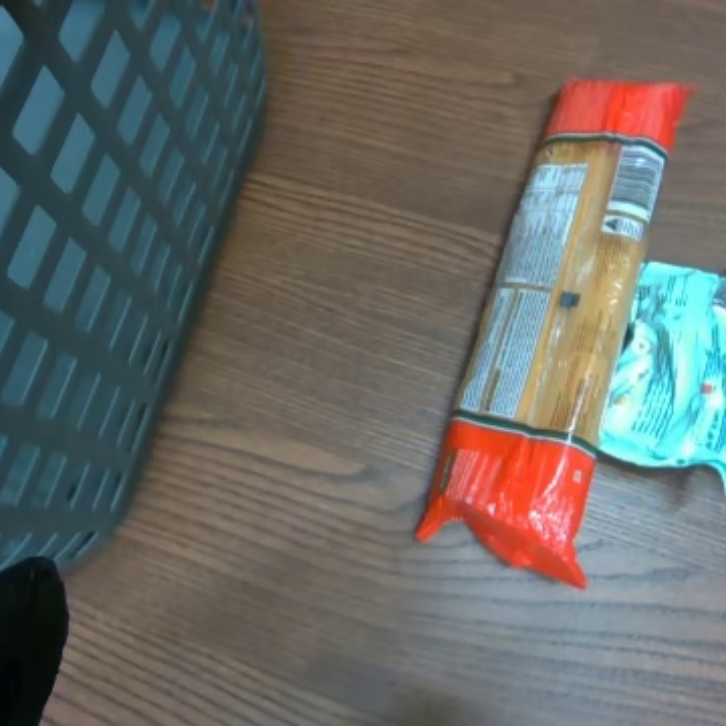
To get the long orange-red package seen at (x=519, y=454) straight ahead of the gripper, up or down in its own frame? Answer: Down.
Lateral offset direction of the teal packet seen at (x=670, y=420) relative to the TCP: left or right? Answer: Right.
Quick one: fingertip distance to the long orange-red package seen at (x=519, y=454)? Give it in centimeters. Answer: ~24.0 centimeters.
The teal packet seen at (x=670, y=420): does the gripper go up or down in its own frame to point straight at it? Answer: Down.
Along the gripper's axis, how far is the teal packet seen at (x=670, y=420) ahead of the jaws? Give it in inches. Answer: ~8.7 inches.
